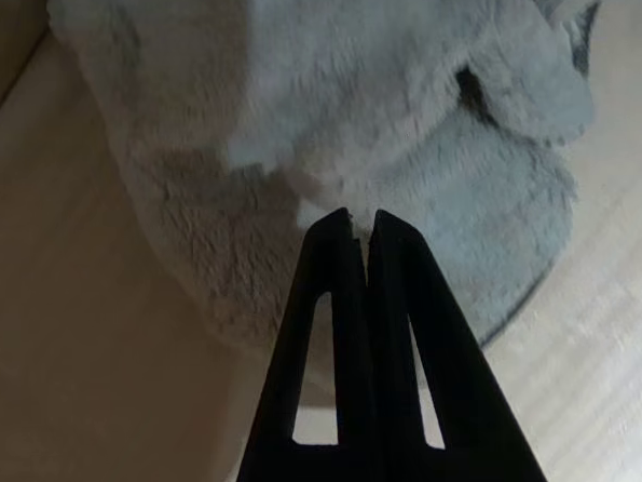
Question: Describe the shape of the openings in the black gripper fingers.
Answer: They are long and narrow, tapering toward the fingertips.

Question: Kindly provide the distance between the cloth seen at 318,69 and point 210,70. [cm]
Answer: 2.3 centimeters

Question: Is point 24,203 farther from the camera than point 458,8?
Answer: Yes

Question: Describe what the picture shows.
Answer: A black two-fingered gripper points toward a fuzzy, grayish cloth lying crumpled on a pale surface, with part of the scene in shadow.

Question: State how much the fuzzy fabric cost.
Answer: Can't tell from the photo.

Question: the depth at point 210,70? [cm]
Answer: 14.7 centimeters

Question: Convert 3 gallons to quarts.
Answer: 3 gallons is 12 quarts.

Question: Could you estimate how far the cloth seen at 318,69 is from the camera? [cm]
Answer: 14.5 centimeters

